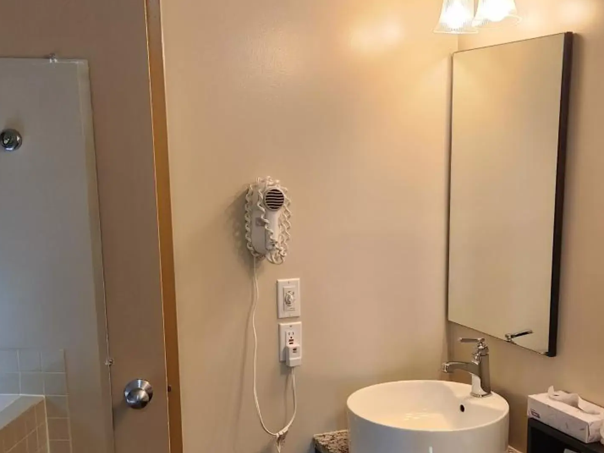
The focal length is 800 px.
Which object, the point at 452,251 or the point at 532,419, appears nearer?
the point at 532,419

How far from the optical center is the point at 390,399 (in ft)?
7.78

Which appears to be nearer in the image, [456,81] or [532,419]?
[532,419]

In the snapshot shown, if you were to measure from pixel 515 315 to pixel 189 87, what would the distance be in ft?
3.52

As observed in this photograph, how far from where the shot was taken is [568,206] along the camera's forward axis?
2.03m

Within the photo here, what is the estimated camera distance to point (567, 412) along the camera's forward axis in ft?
6.08

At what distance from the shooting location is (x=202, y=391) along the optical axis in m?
2.22

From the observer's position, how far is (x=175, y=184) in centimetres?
215

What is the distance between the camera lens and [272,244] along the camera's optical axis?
2213 mm

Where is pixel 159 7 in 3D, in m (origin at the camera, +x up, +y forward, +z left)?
(0.54, 2.11, 0.36)

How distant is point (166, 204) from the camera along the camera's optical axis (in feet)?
6.94

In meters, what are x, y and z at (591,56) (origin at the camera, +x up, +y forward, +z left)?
(0.40, 1.95, -0.70)

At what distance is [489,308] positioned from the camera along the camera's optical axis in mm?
2301

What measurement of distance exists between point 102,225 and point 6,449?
630mm

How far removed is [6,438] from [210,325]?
0.60 m

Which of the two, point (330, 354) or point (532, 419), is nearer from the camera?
point (532, 419)

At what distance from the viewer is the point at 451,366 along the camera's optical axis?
233 centimetres

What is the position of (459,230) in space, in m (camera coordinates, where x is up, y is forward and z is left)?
(-0.02, 2.42, -0.48)

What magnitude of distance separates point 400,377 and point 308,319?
1.27 feet

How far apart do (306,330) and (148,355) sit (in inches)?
19.6

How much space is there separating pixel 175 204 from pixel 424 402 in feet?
3.13
